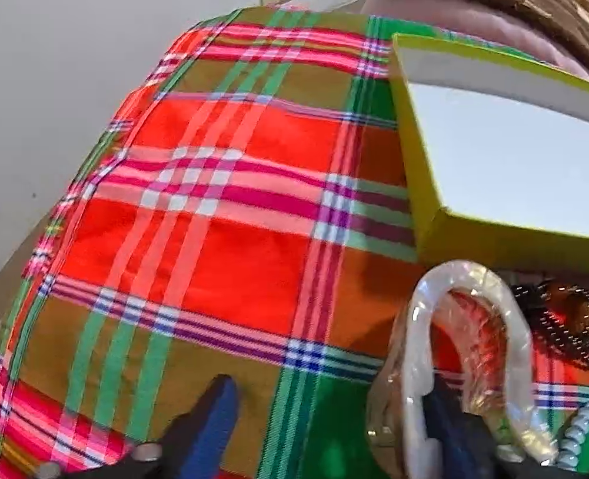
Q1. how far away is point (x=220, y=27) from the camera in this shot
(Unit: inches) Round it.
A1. 11 inches

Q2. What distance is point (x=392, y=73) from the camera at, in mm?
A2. 194 millimeters

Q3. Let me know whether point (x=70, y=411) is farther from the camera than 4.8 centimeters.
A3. yes

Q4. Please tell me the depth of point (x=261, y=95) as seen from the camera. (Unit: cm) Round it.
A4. 21 centimeters

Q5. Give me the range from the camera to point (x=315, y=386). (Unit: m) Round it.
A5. 0.12 meters

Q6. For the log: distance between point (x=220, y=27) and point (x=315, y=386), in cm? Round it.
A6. 29 centimeters

